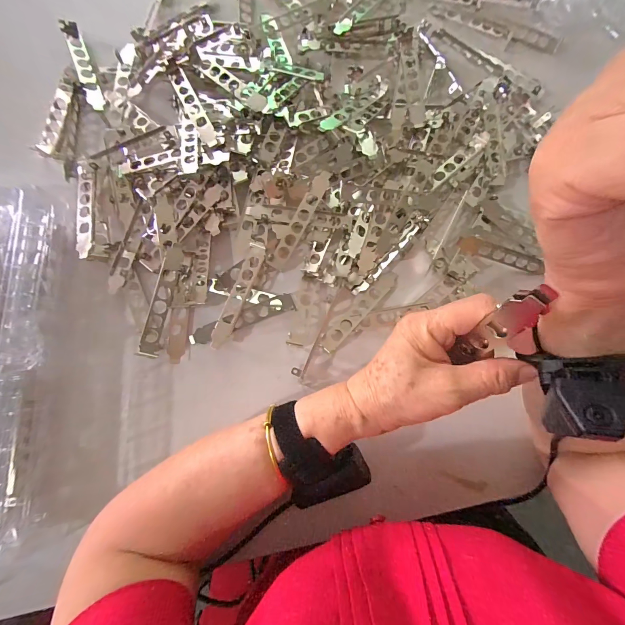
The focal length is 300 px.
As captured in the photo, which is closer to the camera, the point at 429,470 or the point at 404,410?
the point at 404,410

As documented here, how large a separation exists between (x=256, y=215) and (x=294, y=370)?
180 millimetres

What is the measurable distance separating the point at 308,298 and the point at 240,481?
0.613 feet

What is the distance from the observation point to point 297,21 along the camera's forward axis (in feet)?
1.300

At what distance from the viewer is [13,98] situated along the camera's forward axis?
1.395 ft

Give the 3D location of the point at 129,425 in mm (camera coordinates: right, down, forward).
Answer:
(-191, 119, 313)

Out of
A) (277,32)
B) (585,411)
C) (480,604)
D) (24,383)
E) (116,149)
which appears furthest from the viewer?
(277,32)

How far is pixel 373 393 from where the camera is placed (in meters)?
0.220

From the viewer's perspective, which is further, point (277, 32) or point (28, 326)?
point (277, 32)

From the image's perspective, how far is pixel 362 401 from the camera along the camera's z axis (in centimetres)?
22.4

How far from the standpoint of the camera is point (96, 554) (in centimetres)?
21.0

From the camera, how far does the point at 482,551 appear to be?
21.1 cm

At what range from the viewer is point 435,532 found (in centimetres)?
22.9

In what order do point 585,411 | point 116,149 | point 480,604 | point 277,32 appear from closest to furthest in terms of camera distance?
point 585,411 < point 480,604 < point 116,149 < point 277,32

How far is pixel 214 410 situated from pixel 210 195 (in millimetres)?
236

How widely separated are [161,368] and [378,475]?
0.257 metres

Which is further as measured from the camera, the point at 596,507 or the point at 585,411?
the point at 596,507

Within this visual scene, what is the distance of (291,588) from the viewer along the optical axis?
8.11 inches

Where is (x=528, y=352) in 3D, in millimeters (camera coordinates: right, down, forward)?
(144, 27, 199)

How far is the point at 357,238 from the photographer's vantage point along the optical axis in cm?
33.4

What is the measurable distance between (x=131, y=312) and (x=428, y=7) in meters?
0.567

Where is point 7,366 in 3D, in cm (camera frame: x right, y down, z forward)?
(-28.4, 5.0, 27.8)

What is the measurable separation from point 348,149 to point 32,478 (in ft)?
1.550
